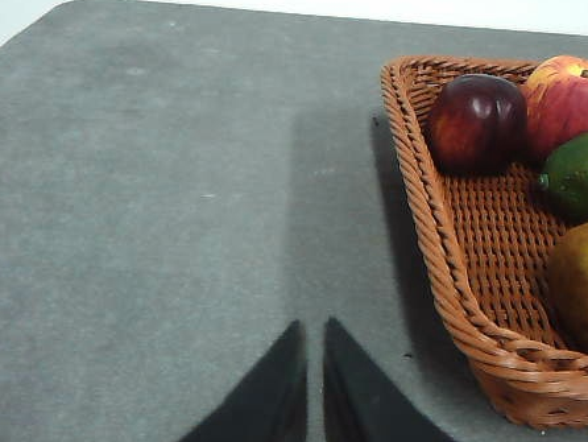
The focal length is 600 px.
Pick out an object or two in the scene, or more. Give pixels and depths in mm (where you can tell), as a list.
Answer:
- deep purple fruit (479,123): 359 mm
- reddish-brown woven wicker basket (464,259)

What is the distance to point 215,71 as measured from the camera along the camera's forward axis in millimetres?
540

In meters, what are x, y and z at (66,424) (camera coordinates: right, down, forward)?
(-0.087, 0.078, 0.239)

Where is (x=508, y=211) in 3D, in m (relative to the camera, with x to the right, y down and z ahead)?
(0.130, -0.006, 0.360)

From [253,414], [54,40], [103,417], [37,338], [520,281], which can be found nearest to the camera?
[253,414]

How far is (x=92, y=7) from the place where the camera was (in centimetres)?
67.2

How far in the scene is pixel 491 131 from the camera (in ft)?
1.18

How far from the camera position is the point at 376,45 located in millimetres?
627

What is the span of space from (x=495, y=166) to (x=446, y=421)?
187mm

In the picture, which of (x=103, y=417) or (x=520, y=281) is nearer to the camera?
(x=103, y=417)

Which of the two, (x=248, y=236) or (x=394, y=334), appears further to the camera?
(x=248, y=236)

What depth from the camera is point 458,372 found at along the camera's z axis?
0.27 meters

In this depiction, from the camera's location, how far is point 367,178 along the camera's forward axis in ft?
1.31

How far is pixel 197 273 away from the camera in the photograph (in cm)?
31.3

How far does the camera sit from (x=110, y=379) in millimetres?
257

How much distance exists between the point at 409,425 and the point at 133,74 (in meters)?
0.49

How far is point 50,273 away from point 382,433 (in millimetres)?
263

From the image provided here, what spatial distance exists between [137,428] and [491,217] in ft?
0.74
